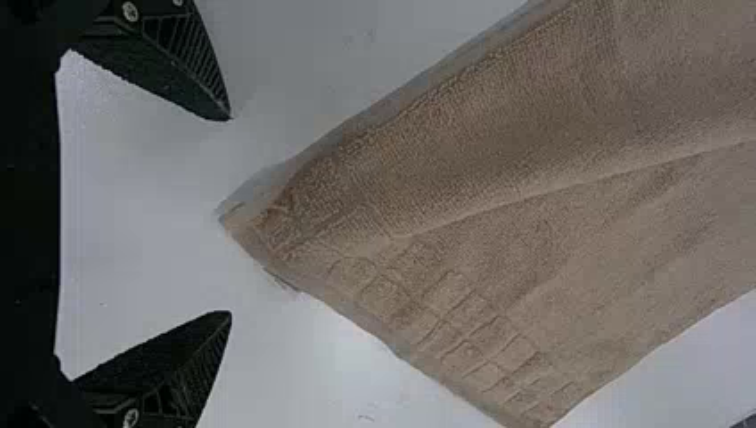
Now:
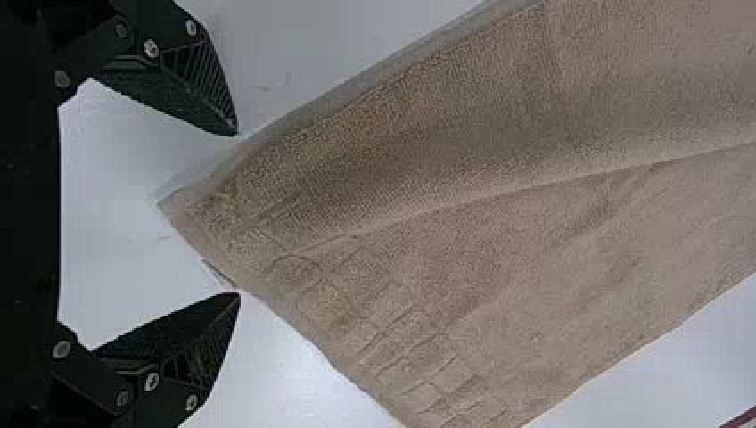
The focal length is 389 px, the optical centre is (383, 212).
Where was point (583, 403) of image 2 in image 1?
[662, 359]
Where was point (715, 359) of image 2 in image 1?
out of view
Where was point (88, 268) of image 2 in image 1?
[173, 242]
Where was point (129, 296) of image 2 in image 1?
[213, 269]
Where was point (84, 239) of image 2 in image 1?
[168, 214]
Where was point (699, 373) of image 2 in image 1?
out of view
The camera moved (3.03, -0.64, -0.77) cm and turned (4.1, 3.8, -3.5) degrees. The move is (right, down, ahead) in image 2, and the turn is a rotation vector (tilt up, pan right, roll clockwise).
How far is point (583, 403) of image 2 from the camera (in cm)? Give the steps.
Match in image 1: (662, 359)
Lens distortion: small
Without the rotation = (662, 359) rotated by (-4.1, -3.8, 3.5) degrees = (622, 400)
Parallax in x = 622 − 583 = 39 px
Pixels from centre = 622 − 383 = 239 px
Depth = (focal length × move right − pixels from centre × move ahead) ÷ parallax = (389 × 3.03 − 239 × (-0.77)) ÷ 39 = (1178.67 − (-184.03)) ÷ 39 = 1362.7 ÷ 39 = 34.9 cm
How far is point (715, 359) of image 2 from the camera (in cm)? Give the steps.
Match in image 1: out of view, so can't triangulate
Depth by eye ≈ 35.6 cm
